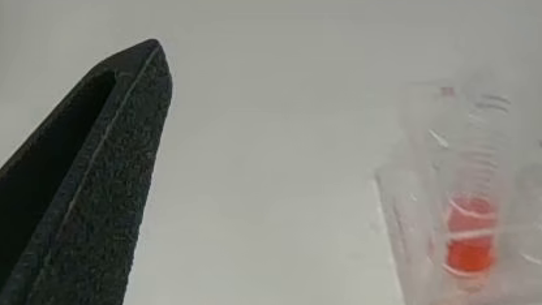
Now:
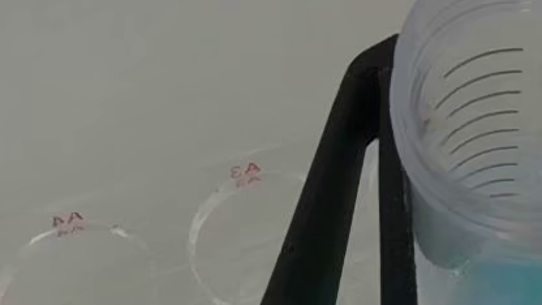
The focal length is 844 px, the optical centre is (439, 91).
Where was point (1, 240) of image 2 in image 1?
[444, 109]
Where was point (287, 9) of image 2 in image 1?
out of view
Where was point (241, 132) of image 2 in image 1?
out of view
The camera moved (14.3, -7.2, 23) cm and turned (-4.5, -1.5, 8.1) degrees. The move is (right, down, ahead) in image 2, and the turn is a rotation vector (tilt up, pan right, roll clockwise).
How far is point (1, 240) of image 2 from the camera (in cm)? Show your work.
Match in image 1: (444, 109)
Lens distortion: small
Without the rotation = (444, 109) rotated by (4.5, 1.5, -8.1) degrees = (464, 40)
Parallax in x = 464 - 1 = 463 px
Pixels from centre = 464 - 439 = 25 px
Depth = (focal length * move right - pixels from centre * move ahead) / parallax = (844 * 14.3 - 25 * 23) / 463 = (12069.2 - 575) / 463 = 11494.2 / 463 = 24.8 cm
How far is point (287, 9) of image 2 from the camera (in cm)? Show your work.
Match in image 1: out of view, so can't triangulate
Depth ≈ 30.3 cm
